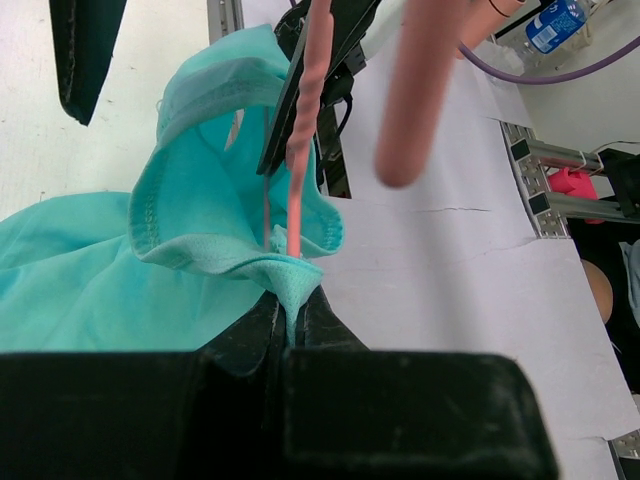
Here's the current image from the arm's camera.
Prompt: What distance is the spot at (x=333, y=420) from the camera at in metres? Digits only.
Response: 0.031

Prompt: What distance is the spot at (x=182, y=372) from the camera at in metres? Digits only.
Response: 0.039

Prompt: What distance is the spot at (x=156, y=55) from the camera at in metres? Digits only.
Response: 0.434

